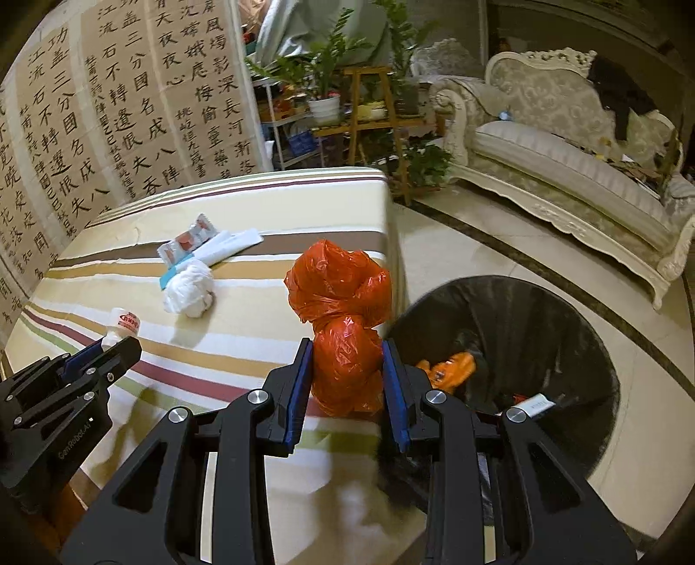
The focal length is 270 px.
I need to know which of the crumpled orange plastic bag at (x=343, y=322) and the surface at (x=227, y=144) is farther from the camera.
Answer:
The surface at (x=227, y=144).
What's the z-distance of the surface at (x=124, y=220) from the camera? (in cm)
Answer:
Roughly 38.4 cm from the viewpoint.
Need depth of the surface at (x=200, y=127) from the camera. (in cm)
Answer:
Looks like 79.1 cm.
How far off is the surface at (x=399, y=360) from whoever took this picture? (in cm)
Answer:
About 10.1 cm from the camera.
